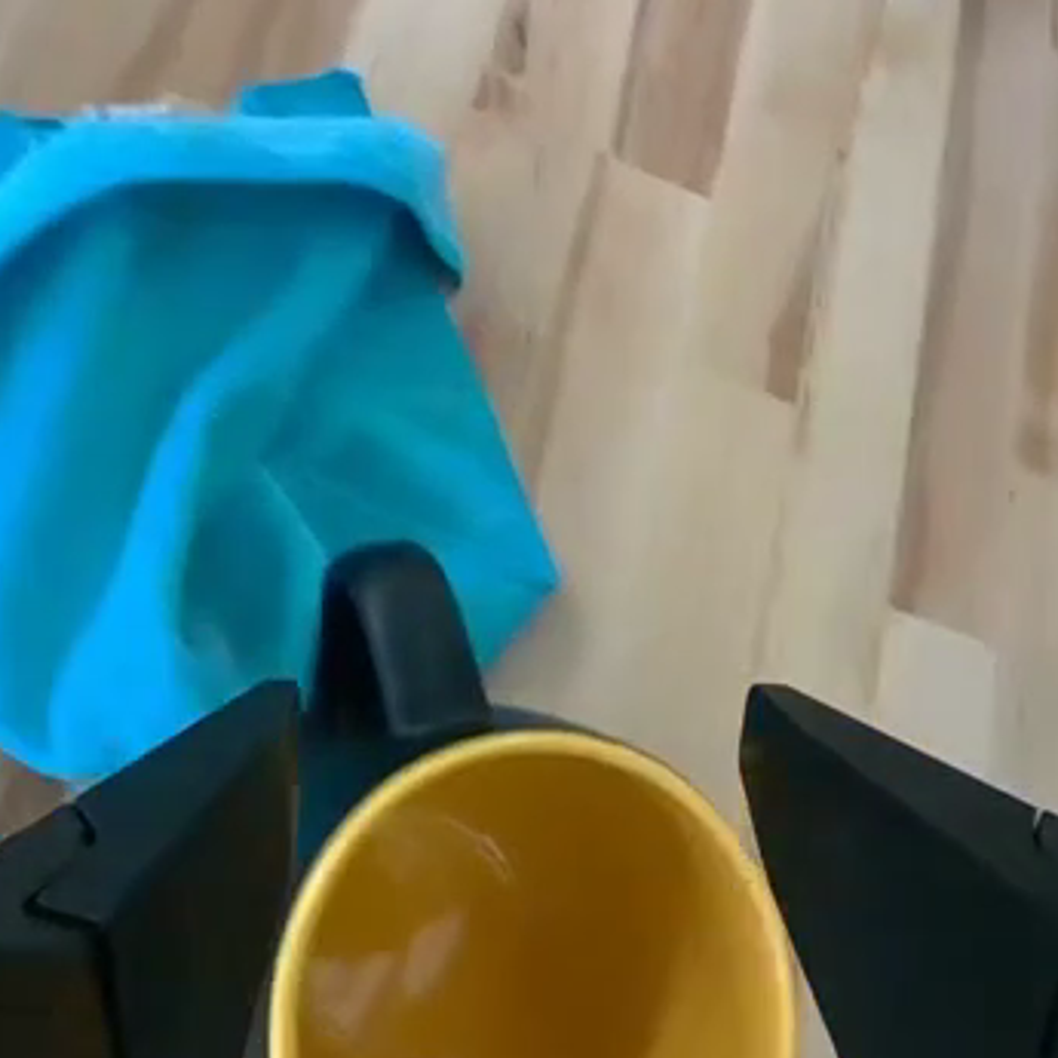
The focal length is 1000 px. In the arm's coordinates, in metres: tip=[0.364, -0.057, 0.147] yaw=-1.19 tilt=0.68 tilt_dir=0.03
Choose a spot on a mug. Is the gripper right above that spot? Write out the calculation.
Mug: pixel (538, 955)
Where the gripper would land: (422, 772)
Error right in the image ~ 0.048 m
Error up in the image ~ -0.036 m
Image right, in the arm's axes = (cos(yaw), sin(yaw)) = (cos(-1.19), sin(-1.19)) = (0.372, -0.928)
Image up, in the arm's axes = (-sin(yaw), cos(yaw)) = (0.928, 0.372)
Move = error right * image right + error up * image up = 0.048 * (0.372, -0.928) + (-0.036) * (0.928, 0.372) = (-0.016, -0.058) m
New position = tip + move = (0.364, -0.057) + (-0.016, -0.058) = (0.348, -0.115) m
Distance to move = sqrt((-0.016)**2 + (-0.058)**2) = 0.060 m
Lined up (within 0.02 m)? 0.060 >= 0.02, so no
